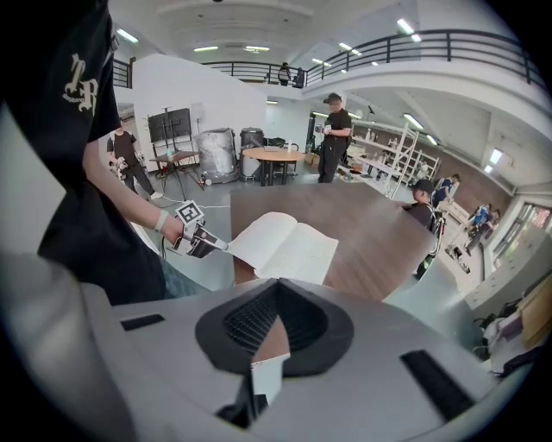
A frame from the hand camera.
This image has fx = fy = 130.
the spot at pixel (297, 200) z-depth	72.7 centimeters
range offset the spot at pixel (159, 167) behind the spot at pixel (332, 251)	253.9 centimeters
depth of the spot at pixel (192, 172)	305.0 centimeters
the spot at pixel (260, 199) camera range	71.1 centimeters
